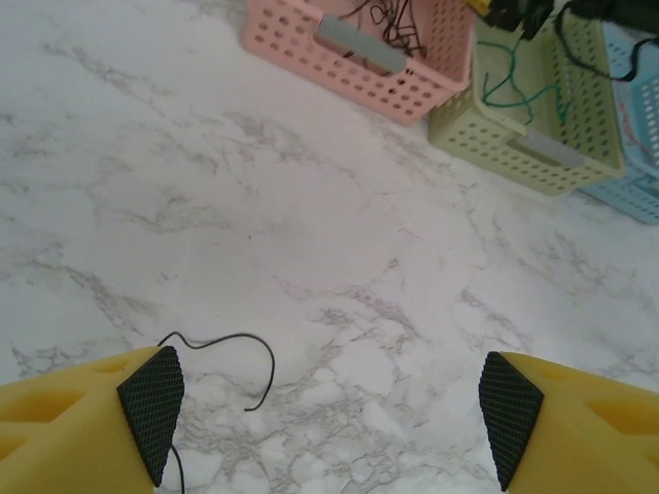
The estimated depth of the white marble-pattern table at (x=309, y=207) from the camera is 0.36 metres.
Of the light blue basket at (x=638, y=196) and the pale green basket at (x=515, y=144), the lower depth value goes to the pale green basket.
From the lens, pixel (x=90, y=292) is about 0.27 metres away.
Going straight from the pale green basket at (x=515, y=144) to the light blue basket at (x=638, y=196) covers 0.23 metres.
